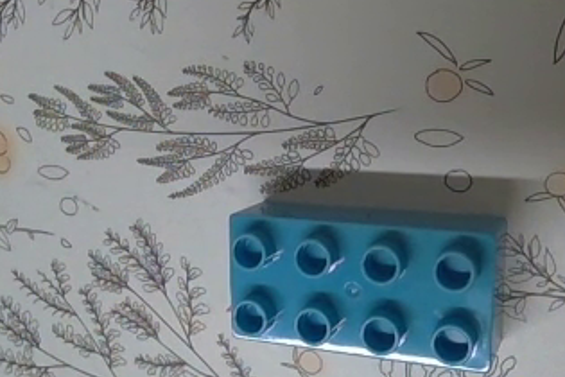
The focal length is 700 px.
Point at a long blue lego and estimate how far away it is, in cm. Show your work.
Location: (368, 282)
Endpoints: (232, 276), (493, 294)
Span in pixels = sqrt((493 - 232)^2 + (294 - 276)^2) = 262 px
Physical span ≈ 6.2 cm
Distance = focal length * physical span / span in pixels = 700 * 6.2 / 262 = 16.6 cm
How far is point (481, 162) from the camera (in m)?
0.165
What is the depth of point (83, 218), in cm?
20.9
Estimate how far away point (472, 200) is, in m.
0.167
